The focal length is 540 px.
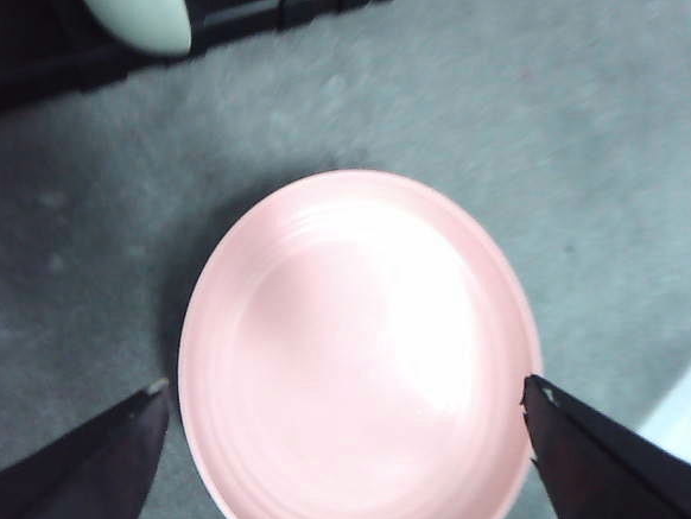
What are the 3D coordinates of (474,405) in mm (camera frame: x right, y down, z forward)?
(74, 84, 309)

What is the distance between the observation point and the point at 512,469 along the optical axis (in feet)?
0.955

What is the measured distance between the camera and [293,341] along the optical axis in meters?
0.280

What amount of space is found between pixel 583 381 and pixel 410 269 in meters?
0.149

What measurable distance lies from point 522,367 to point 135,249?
222 mm

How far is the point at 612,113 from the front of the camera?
440 mm

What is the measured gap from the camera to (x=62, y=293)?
0.251 metres

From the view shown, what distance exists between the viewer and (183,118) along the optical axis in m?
0.295

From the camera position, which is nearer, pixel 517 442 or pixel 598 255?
pixel 517 442

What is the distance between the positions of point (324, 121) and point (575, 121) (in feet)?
0.693

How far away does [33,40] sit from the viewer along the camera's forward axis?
0.266 meters

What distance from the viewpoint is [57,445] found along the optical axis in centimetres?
9.3

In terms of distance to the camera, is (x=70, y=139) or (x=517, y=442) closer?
(x=70, y=139)

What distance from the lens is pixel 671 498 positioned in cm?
7.4

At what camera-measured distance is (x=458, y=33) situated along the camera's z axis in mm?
394

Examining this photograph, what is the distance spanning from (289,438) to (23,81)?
21.0 centimetres

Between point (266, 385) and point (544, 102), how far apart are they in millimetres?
299

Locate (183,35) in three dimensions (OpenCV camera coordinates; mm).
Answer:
(-62, -87, 210)

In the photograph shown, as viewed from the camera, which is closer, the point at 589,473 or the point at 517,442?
the point at 589,473

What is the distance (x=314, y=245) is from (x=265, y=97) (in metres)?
0.096

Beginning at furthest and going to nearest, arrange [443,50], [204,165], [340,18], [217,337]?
[443,50], [340,18], [204,165], [217,337]

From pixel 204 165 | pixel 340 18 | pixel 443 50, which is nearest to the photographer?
pixel 204 165

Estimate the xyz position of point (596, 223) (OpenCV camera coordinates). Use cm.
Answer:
(18.6, -2.6, 40.2)
